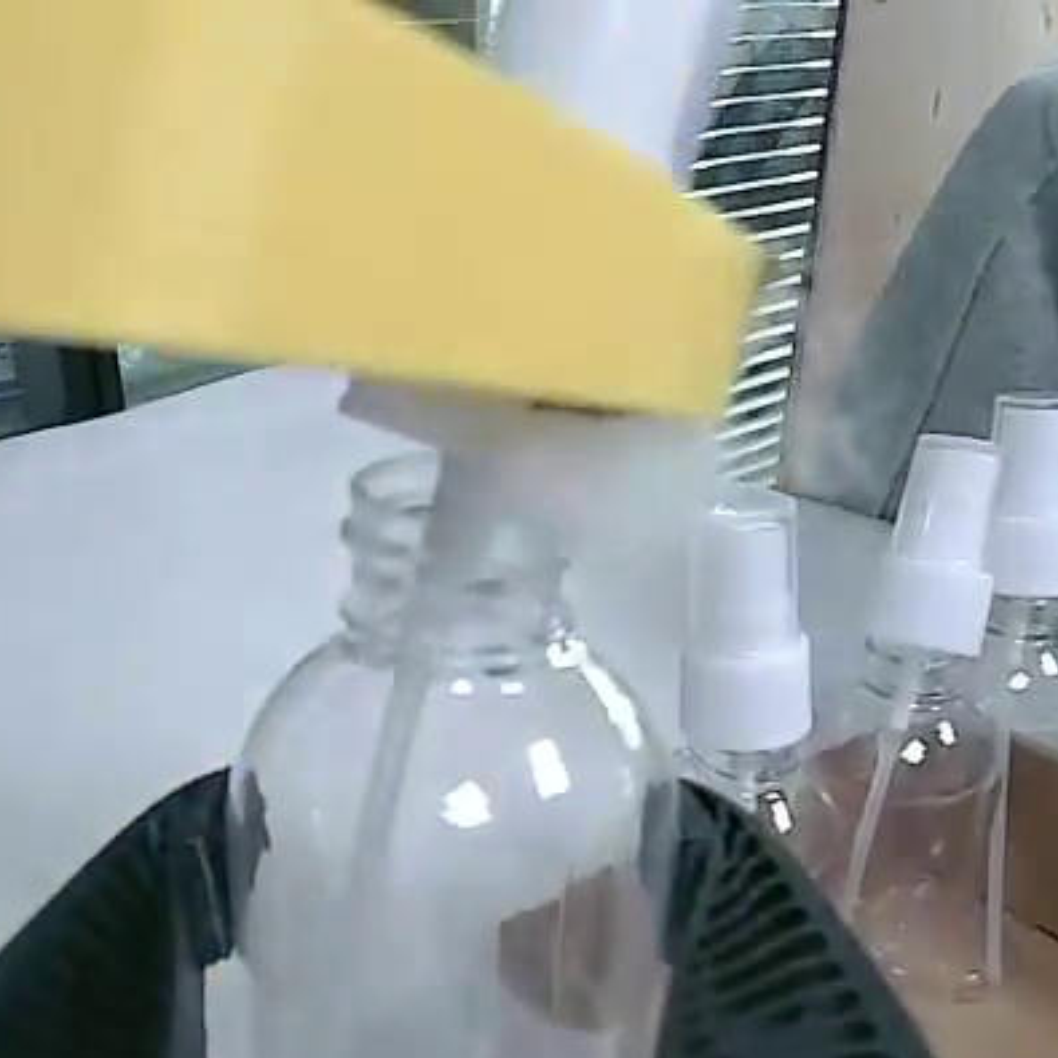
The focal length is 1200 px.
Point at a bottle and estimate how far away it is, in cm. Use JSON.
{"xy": [459, 984], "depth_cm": 11.9}
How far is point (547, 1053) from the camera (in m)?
0.125
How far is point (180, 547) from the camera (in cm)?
54.7
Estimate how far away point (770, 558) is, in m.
0.218
